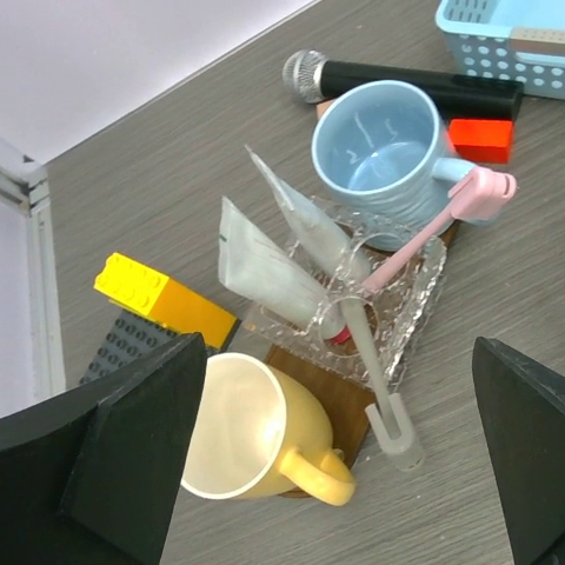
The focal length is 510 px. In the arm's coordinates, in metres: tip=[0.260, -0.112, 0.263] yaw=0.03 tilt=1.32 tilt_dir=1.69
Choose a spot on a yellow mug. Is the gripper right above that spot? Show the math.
Yellow mug: at (244, 465)
Spot straight below the gripper: (398, 400)
Gap right in the picture ≈ -0.135 m
Gap up in the picture ≈ -0.013 m
Picture right, in the arm's axes = (cos(yaw), sin(yaw)) = (cos(0.03), sin(0.03)) = (1.000, 0.030)
Picture up, in the arm's axes = (-sin(yaw), cos(yaw)) = (-0.030, 1.000)
Move = gap right · picture right + gap up · picture up = -0.135 · (1.000, 0.030) + (-0.013) · (-0.030, 1.000) = (-0.135, -0.017) m
Target = tip + move = (0.260, -0.112) + (-0.135, -0.017) = (0.125, -0.129) m
Length of the move = √((-0.135)² + (-0.017)²) = 0.136 m
Lined up (within 0.02 m)? 0.136 ≥ 0.02, so no
